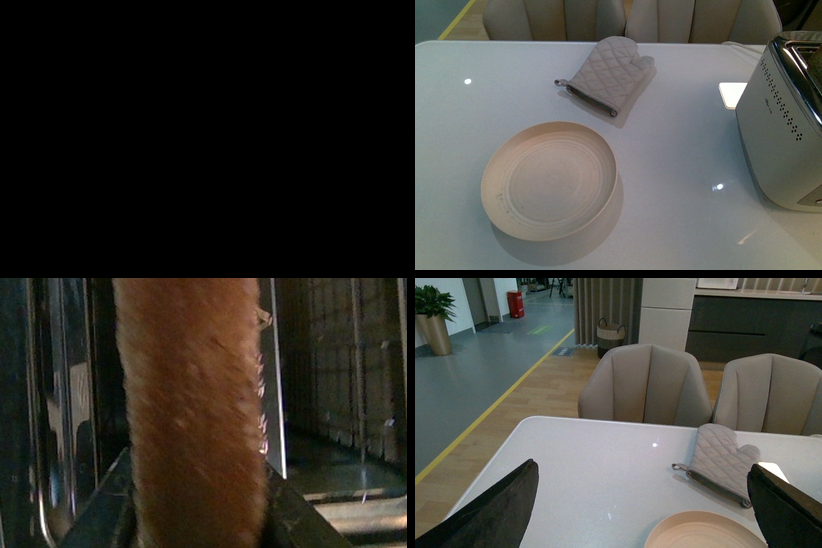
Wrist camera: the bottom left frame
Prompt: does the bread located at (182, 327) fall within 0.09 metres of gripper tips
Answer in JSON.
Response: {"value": true}

